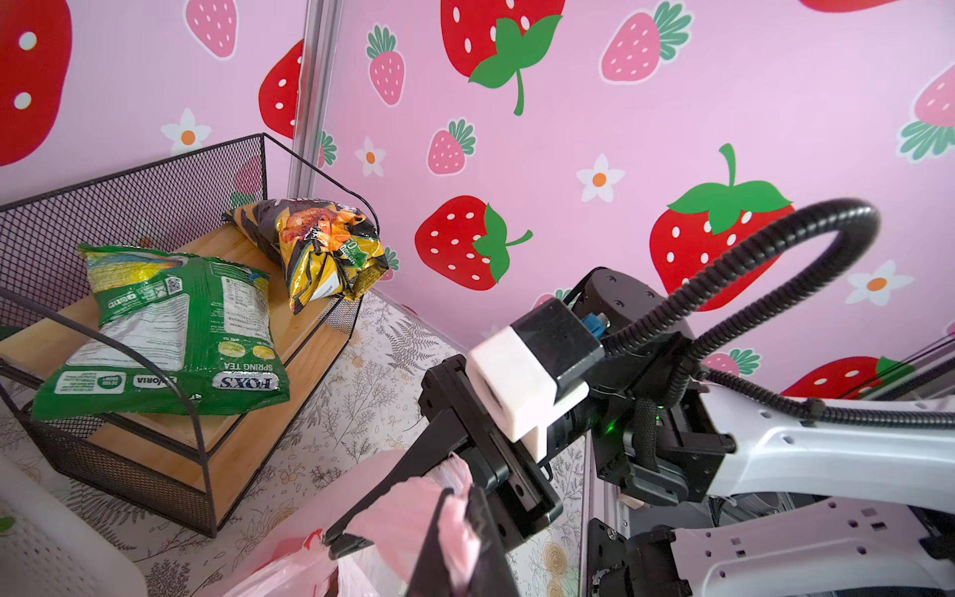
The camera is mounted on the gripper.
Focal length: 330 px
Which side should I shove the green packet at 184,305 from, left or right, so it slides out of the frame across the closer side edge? Right.
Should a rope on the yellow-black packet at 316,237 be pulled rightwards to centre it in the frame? Yes.
